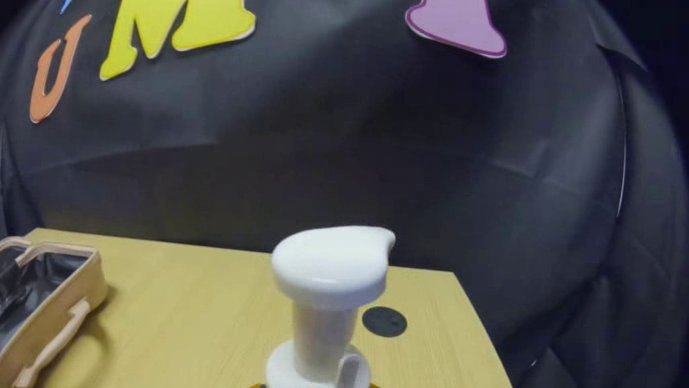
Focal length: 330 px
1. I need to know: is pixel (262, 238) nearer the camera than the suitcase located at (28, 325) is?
no
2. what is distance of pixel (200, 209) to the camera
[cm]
55.5 cm
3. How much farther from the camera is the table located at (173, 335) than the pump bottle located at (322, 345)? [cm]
20.0 cm
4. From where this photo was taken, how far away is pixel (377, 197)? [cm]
54.3 cm
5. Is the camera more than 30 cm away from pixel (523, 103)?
yes
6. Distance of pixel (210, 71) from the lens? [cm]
48.1 cm
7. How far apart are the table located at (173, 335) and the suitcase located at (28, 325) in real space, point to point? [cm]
17.1 cm
